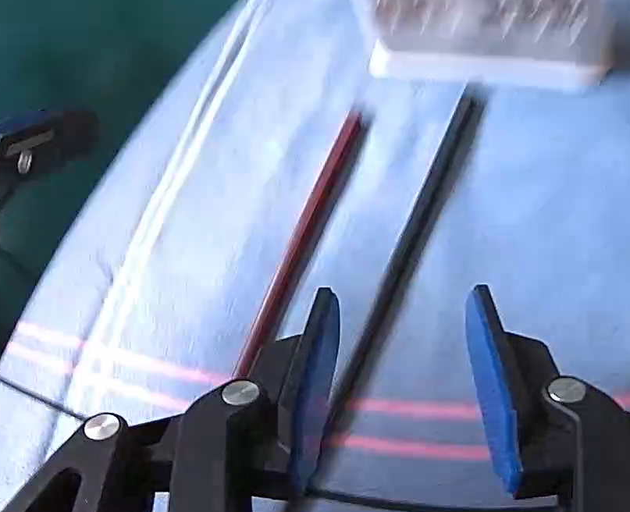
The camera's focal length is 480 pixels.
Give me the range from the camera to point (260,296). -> 21.1 cm
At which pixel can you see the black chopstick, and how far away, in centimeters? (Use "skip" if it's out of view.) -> (414,221), 20.4 cm
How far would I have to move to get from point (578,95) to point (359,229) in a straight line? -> 13.1 cm
